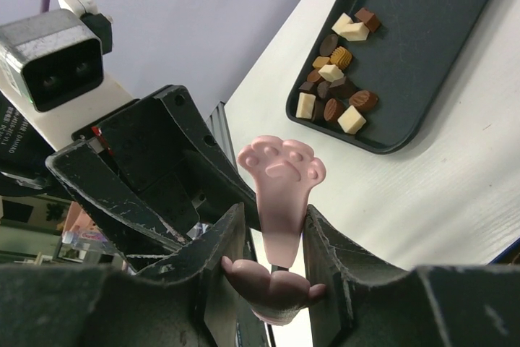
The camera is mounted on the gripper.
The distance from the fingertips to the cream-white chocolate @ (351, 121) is 0.259 meters.
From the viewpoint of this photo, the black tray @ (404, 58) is 0.366 meters away.
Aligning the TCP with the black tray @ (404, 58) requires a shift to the right.
